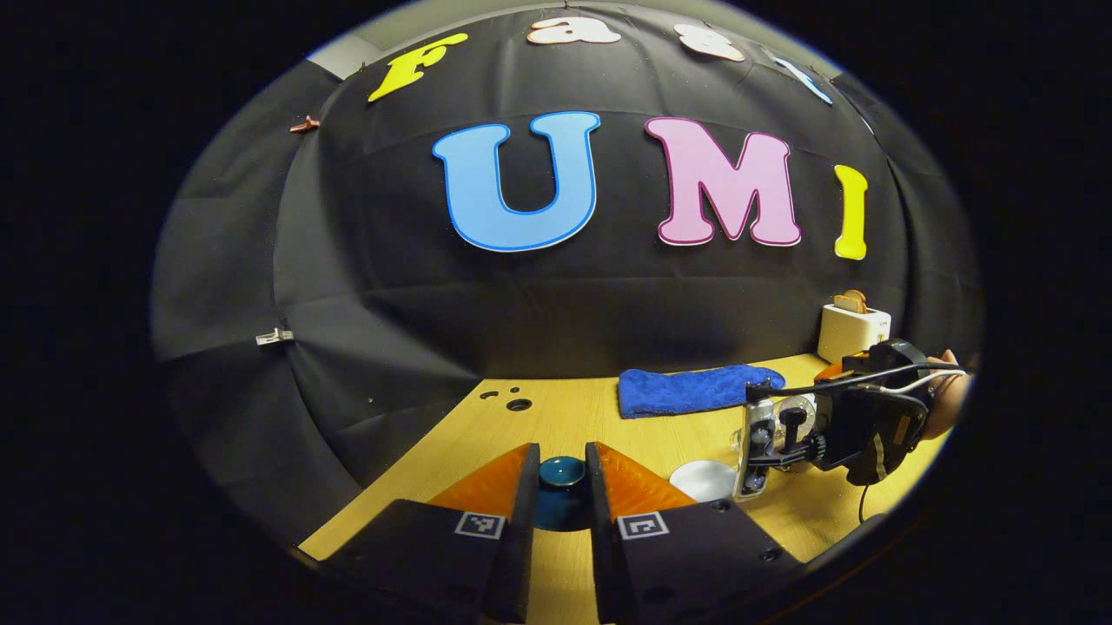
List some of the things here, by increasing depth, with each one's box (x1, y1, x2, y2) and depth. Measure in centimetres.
1. pink letter M: [645, 117, 801, 246], 40.4 cm
2. blue letter U: [433, 111, 600, 252], 46.6 cm
3. blue towel: [618, 365, 785, 418], 53.2 cm

